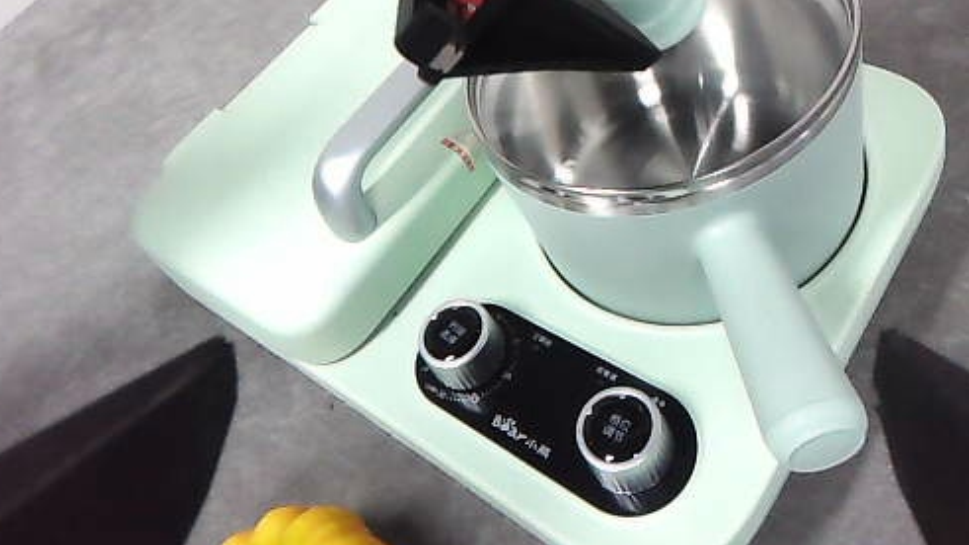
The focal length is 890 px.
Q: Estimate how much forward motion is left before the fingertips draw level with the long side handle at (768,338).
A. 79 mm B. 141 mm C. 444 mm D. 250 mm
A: B.
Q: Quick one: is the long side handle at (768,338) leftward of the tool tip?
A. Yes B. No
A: B.
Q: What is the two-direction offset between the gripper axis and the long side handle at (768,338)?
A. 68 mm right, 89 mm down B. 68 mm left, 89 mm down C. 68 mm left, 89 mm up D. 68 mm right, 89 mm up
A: A.
